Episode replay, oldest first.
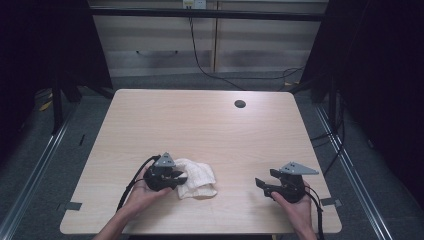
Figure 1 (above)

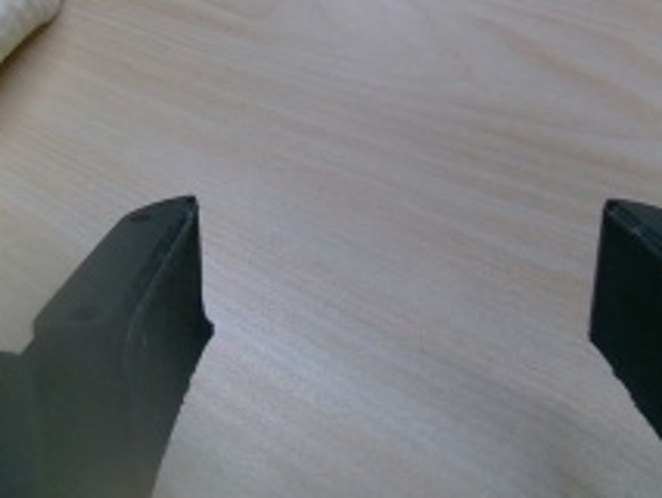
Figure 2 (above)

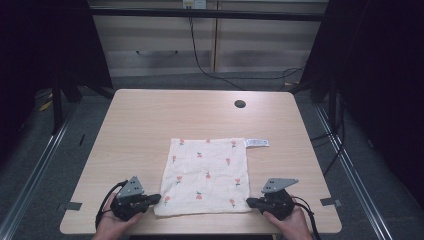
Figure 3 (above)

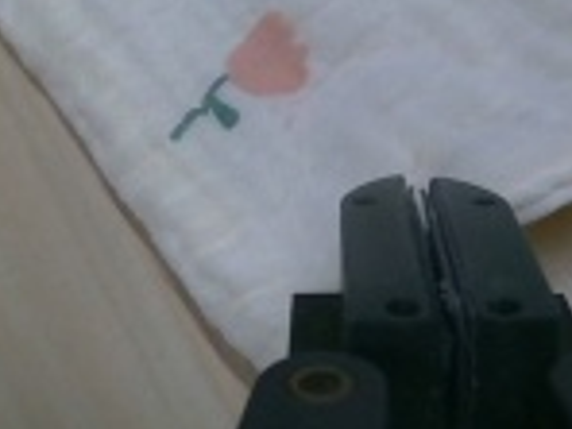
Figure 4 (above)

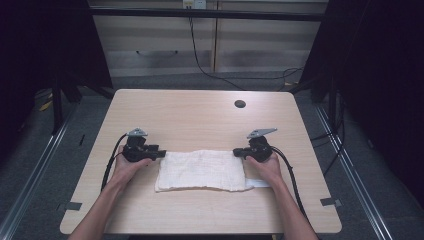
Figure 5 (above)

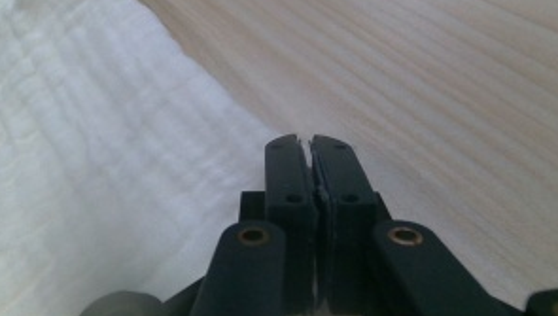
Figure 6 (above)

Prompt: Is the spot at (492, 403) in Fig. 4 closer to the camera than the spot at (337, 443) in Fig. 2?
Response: Yes.

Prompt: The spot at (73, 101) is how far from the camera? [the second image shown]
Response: Roughly 20.1 cm.

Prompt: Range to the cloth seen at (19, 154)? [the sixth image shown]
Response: Roughly 13.5 cm.

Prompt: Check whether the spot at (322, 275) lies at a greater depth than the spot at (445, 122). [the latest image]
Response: No.

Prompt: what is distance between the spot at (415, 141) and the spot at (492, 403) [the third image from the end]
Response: Roughly 4.9 cm.

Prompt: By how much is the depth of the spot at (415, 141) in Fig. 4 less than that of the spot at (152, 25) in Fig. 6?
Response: 3.8 cm.

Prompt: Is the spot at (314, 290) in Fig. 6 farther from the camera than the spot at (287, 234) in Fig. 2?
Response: No.

